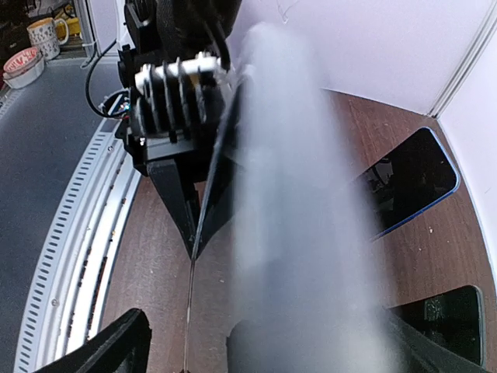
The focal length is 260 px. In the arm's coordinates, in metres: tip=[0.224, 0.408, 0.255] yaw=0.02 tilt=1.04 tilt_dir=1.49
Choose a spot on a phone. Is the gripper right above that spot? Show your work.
Phone: at (416, 175)
Spot straight below the gripper: (225, 340)
Offset right in the image ≈ 0.161 m
Offset up in the image ≈ 0.120 m
Image right, in the arm's axes = (cos(yaw), sin(yaw)) = (cos(0.02), sin(0.02)) = (1.000, 0.020)
Image up, in the arm's axes = (-sin(yaw), cos(yaw)) = (-0.020, 1.000)
Move = offset right × image right + offset up × image up = 0.161 × (1.000, 0.020) + 0.120 × (-0.020, 1.000) = (0.159, 0.123) m
Goal = tip + move = (0.224, 0.408) + (0.159, 0.123) = (0.383, 0.531) m
Length of the move = √(0.159² + 0.123²) = 0.201 m
Lined up (within 0.02 m)? 0.201 ≥ 0.02, so no
